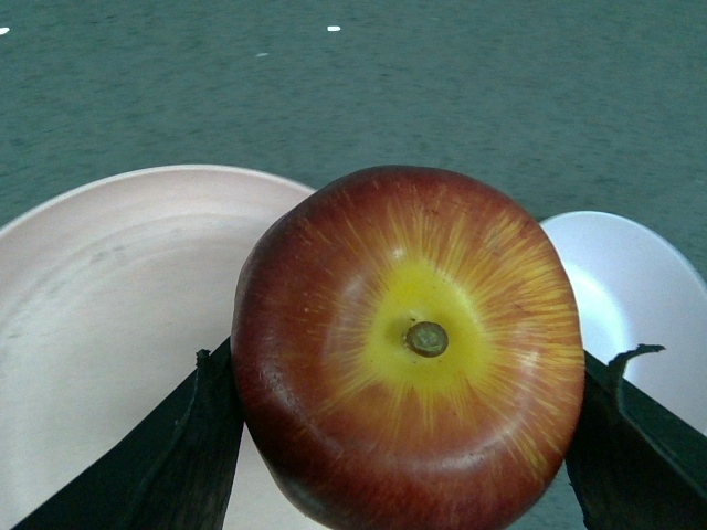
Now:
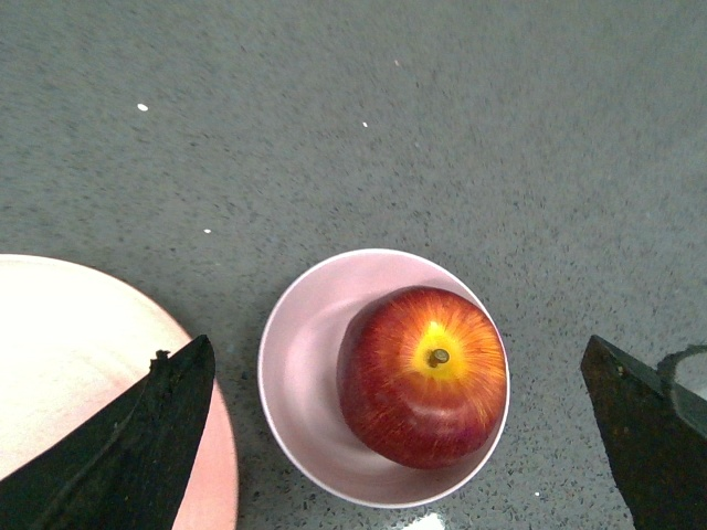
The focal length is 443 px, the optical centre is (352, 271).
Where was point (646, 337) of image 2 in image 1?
out of view
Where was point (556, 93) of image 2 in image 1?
out of view
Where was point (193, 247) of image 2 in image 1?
hidden
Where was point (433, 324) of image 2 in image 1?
moved
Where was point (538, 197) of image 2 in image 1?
out of view
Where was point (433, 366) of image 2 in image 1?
moved
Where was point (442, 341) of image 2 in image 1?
moved
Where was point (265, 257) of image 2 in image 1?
hidden
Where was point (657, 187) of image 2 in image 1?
out of view
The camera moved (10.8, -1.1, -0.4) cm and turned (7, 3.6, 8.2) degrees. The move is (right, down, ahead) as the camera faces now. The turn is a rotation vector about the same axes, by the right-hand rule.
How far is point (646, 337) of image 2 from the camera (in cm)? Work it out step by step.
In image 1: out of view, so can't triangulate
Depth by eye ≈ 30.0 cm
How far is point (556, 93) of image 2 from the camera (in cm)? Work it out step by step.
In image 1: out of view, so can't triangulate
Depth by eye ≈ 40.4 cm
